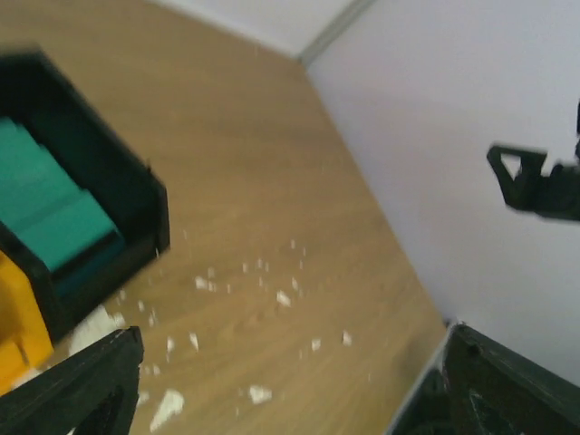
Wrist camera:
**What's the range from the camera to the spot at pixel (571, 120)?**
around 615 millimeters

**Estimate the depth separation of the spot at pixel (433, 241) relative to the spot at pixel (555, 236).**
around 127 millimeters

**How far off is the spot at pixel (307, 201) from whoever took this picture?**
around 582 millimeters

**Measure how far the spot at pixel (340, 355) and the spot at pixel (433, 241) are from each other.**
around 420 millimeters

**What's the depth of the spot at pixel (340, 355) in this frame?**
around 463 millimeters

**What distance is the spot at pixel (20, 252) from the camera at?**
around 187 millimeters

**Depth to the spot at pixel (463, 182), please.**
around 726 millimeters

